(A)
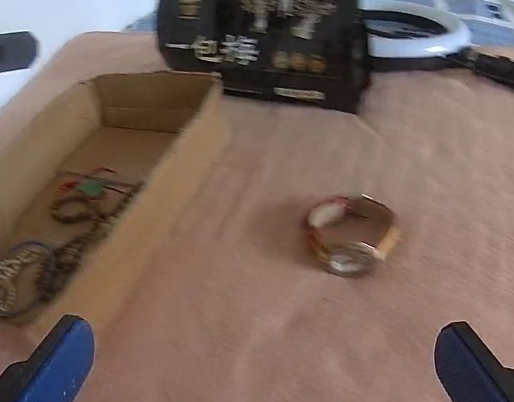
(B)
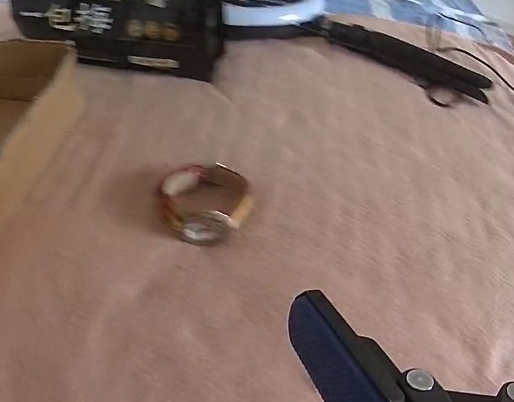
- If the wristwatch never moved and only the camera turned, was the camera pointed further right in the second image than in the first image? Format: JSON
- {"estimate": "yes"}
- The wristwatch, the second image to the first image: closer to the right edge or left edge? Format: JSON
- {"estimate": "right edge"}
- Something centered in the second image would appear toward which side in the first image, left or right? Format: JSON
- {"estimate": "right"}
